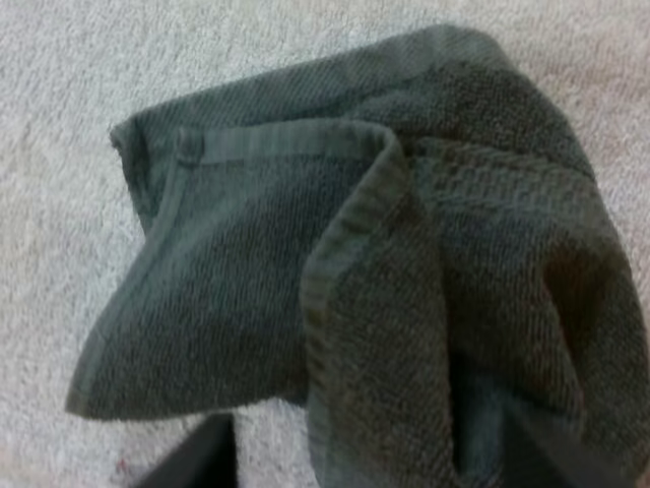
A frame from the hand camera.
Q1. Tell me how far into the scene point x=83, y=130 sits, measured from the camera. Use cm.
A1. 26.5

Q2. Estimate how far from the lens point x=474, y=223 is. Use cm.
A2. 16.1

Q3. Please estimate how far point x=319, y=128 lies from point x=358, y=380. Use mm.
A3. 76

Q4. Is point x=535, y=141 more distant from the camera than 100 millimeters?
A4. Yep.

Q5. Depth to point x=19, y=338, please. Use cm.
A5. 27.1

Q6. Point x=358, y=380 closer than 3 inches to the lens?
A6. Nope.

